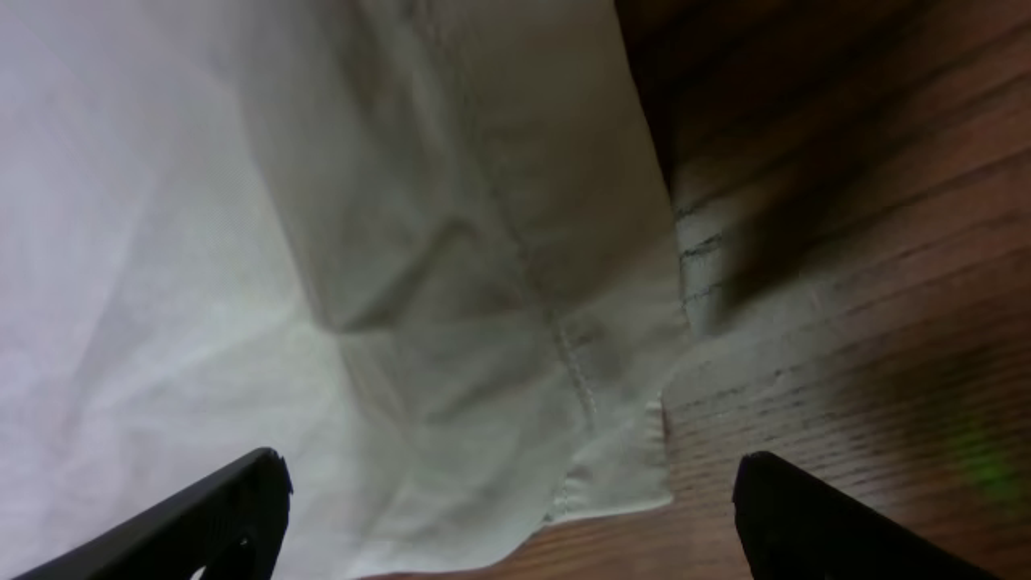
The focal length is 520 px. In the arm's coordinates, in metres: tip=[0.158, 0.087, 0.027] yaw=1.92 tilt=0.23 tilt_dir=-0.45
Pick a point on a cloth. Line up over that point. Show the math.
Cloth: pixel (339, 248)
Where the gripper would land: (531, 372)
Error right in the picture ~ -0.043 m
Error up in the picture ~ 0.025 m
Picture right, in the arm's axes = (cos(yaw), sin(yaw)) = (cos(1.92), sin(1.92)) = (-0.342, 0.940)
Picture up, in the arm's axes = (-sin(yaw), cos(yaw)) = (-0.940, -0.342)
Move = error right * picture right + error up * picture up = -0.043 * (-0.342, 0.940) + 0.025 * (-0.940, -0.342) = (-0.009, -0.049) m
New position = tip + move = (0.158, 0.087) + (-0.009, -0.049) = (0.149, 0.038) m
Distance to move = sqrt((-0.009)**2 + (-0.049)**2) = 0.050 m
Lined up before moving (within 0.02 m)? 0.050 >= 0.02, so no
